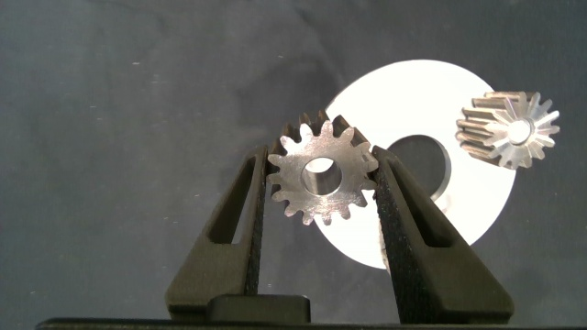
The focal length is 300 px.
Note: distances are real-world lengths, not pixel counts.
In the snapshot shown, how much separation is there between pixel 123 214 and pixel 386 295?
0.190 m

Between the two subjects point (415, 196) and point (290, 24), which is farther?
point (290, 24)

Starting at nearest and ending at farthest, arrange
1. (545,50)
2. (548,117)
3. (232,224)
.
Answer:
(232,224)
(548,117)
(545,50)

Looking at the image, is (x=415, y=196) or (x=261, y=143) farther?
(x=261, y=143)

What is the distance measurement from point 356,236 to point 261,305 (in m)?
0.144

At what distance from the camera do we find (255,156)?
109 millimetres

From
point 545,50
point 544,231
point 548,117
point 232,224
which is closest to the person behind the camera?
point 232,224

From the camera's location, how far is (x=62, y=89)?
0.558 feet

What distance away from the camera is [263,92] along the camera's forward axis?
17.7cm

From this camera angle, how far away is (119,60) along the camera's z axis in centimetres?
16.8

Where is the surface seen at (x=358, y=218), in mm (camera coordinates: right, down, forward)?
(42, 35, 193)

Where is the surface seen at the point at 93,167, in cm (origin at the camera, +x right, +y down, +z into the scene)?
(-12.3, 0.2, 18.2)

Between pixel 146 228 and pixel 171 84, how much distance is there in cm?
9.4

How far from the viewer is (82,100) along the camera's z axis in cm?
17.2

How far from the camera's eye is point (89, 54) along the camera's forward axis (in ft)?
0.547

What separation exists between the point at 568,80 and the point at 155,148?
0.263 meters

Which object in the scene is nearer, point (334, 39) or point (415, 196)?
point (415, 196)

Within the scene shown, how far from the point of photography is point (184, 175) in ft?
0.611

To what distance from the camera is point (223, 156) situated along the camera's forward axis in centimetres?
18.4

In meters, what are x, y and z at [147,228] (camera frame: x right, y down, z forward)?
(-0.095, 0.042, 0.193)

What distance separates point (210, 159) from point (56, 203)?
10.2 centimetres

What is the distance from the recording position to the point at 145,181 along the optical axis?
18.6 cm

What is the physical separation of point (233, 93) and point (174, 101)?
0.035 meters
